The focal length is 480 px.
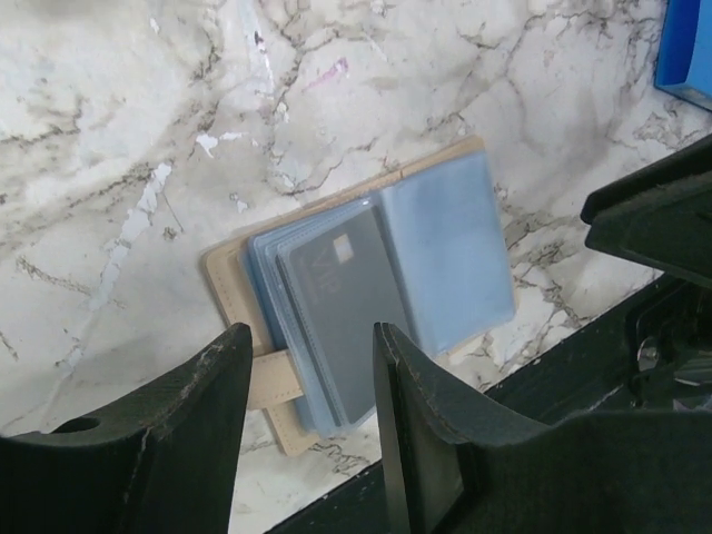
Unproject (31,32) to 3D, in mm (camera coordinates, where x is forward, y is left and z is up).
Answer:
(150, 104, 75)

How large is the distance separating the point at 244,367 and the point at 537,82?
236 mm

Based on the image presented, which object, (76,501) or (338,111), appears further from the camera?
(338,111)

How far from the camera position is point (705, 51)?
32.7cm

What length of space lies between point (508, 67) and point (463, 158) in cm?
6.5

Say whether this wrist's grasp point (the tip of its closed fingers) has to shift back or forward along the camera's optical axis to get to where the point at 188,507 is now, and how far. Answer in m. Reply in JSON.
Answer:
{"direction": "back", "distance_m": 0.065}

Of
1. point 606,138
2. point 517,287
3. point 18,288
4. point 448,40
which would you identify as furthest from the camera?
point 606,138

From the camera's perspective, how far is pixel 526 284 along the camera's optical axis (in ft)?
0.971

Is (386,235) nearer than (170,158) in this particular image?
No

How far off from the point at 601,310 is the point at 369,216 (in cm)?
21.6

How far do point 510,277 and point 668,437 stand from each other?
242 millimetres

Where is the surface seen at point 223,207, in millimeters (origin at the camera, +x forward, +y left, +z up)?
(191, 53, 24)

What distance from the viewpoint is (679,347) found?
0.387 m

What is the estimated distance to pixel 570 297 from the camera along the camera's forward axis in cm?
32.1

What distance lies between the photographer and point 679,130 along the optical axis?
0.365 meters

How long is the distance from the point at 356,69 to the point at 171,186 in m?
0.097

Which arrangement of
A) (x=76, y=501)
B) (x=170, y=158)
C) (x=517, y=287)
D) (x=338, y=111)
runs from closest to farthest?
(x=76, y=501), (x=170, y=158), (x=338, y=111), (x=517, y=287)

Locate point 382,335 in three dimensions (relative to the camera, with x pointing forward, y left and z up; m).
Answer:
(0.132, -0.007, -0.019)

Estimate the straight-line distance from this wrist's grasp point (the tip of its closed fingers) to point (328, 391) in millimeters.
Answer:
66

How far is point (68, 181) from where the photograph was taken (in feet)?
0.529

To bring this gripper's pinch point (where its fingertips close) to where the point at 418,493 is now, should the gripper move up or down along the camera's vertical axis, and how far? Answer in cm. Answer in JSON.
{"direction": "down", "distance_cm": 2.0}

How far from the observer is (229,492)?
11.8cm

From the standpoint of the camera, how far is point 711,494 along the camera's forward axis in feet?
0.104

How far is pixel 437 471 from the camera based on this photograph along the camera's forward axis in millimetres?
71

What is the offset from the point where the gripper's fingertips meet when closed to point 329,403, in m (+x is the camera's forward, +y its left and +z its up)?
(0.060, -0.001, -0.039)

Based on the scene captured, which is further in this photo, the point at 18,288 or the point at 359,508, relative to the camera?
the point at 359,508

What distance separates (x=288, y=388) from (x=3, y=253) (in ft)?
0.379
